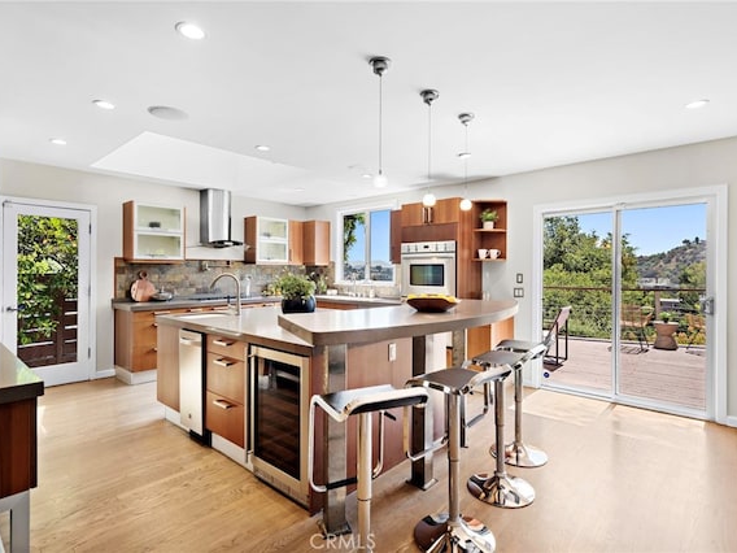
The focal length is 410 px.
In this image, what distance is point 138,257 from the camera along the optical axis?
5.17 meters

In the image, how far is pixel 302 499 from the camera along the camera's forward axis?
2335mm

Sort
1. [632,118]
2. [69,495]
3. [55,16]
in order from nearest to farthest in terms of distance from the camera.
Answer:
[55,16], [69,495], [632,118]

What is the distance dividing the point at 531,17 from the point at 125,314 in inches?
199

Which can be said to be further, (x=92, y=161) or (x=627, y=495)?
(x=92, y=161)

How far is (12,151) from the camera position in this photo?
13.5ft

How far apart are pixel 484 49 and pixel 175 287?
5082mm

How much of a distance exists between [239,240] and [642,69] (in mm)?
5591

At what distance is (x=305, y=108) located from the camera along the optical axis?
3040 mm

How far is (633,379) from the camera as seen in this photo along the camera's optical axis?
4.26 metres

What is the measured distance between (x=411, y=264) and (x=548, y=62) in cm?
332

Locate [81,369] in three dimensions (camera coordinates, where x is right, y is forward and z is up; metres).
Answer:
(-3.42, 4.90, -1.10)

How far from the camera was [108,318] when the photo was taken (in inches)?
202

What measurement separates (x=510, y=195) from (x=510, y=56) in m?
2.88

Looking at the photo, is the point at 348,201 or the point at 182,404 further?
the point at 348,201

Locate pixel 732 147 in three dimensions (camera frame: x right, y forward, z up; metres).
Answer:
(3.16, 3.60, 1.12)

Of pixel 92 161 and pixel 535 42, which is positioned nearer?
pixel 535 42

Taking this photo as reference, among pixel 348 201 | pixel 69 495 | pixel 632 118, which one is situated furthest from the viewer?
pixel 348 201

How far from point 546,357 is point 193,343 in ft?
12.6

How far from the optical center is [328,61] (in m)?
2.33

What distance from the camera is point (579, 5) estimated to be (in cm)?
184

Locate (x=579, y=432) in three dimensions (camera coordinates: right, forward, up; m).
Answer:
(1.76, 3.45, -1.31)

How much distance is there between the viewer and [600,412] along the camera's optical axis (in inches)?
156
